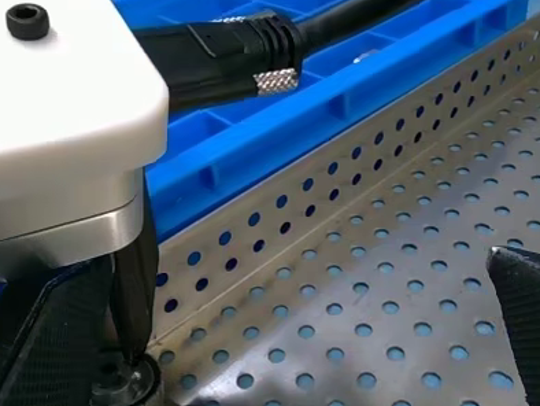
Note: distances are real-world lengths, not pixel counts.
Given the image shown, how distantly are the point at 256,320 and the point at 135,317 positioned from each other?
7.0cm

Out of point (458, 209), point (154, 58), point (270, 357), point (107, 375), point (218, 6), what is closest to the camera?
point (154, 58)

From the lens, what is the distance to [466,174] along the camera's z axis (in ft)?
0.855

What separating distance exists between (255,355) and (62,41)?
0.146 metres

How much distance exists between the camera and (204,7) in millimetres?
411

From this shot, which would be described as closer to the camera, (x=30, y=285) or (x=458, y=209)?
(x=30, y=285)

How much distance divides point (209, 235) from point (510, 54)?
0.204 metres

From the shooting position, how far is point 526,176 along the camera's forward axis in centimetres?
25.4

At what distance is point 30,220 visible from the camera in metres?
0.068

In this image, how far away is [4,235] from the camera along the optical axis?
0.067 meters

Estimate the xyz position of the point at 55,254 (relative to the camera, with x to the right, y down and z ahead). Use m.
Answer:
(-0.031, 0.007, 0.075)

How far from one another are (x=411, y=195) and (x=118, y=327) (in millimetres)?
156

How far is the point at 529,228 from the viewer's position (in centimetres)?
22.8

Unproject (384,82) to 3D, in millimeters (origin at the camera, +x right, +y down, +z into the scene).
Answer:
(50, -53, 244)

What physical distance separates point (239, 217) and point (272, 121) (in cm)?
4.0

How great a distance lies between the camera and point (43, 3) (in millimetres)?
78

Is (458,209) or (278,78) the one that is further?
(458,209)

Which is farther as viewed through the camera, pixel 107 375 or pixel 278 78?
pixel 107 375

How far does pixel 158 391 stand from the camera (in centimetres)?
15.5

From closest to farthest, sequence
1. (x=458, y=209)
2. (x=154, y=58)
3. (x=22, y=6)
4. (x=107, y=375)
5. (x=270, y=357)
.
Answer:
(x=22, y=6)
(x=154, y=58)
(x=107, y=375)
(x=270, y=357)
(x=458, y=209)

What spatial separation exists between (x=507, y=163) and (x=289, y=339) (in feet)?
0.464

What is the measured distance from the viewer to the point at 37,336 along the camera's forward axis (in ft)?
0.213

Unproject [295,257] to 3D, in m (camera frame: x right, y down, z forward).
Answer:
(0.010, 0.023, 0.230)
